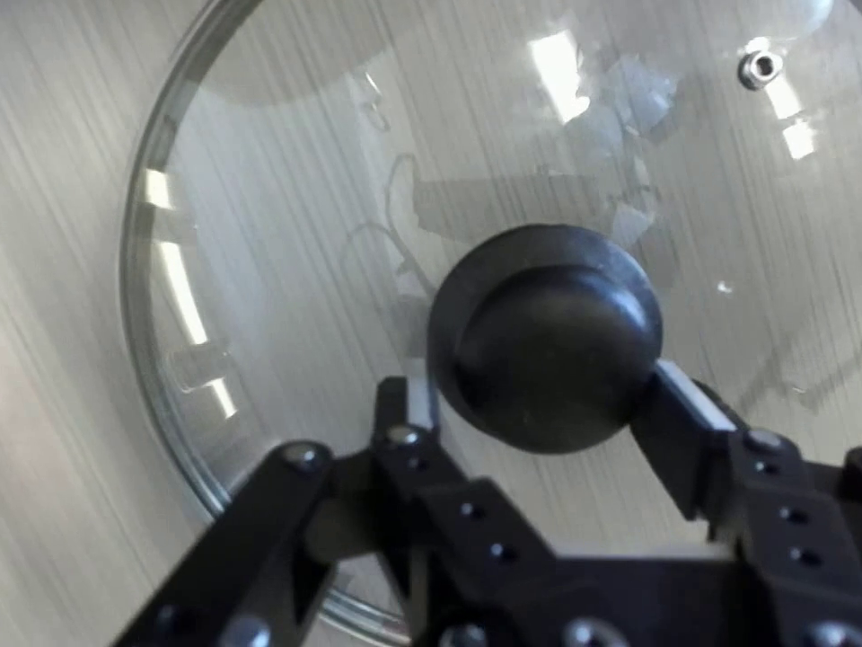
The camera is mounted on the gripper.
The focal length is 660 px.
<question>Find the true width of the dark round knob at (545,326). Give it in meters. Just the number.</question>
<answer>0.055</answer>
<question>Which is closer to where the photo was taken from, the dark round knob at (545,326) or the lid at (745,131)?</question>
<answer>dark round knob</answer>
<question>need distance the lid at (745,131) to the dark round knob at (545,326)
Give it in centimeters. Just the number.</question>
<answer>9.0</answer>
